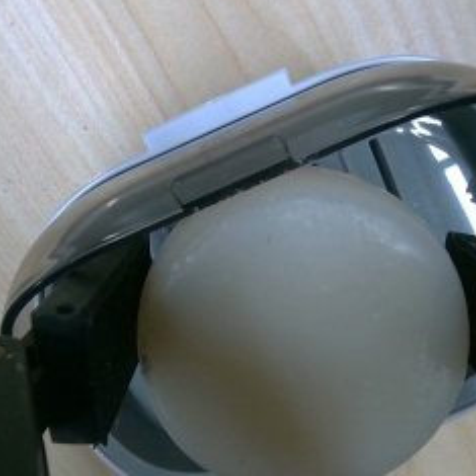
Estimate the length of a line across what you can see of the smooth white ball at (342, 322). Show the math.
True span ≈ 6.0 cm
Edges: (140, 322), (466, 322)
Span in the image = 466 - 140 = 326 px
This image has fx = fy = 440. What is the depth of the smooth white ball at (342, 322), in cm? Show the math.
Depth = focal length · true span / span in the image = 440 · 6.0 / 326 = 8.1 cm
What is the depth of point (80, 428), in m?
0.070
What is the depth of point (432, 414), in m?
0.083
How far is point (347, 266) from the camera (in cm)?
7.5
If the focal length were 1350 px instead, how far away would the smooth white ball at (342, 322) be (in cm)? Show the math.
Depth = focal length · true span / span in the image = 1350 · 6.0 / 326 = 24.8 cm
